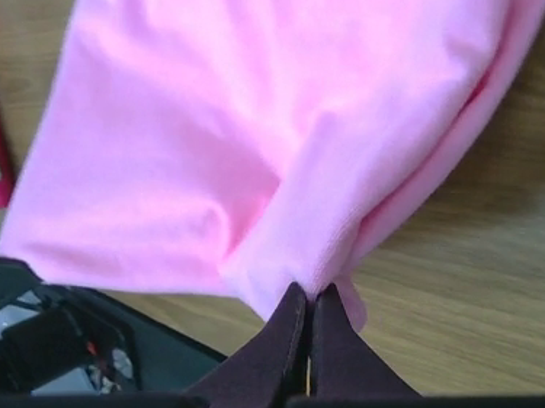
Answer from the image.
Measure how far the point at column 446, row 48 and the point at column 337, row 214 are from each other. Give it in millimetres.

58 millimeters

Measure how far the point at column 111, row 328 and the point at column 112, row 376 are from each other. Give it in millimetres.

67 millimeters

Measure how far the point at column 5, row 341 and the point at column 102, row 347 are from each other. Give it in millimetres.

79 millimeters

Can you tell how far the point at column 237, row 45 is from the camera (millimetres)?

243 millimeters

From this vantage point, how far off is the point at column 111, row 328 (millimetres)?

502 millimeters

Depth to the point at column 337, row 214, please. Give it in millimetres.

155 millimeters

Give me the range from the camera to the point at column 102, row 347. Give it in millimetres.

533 millimeters

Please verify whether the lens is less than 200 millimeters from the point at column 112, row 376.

No

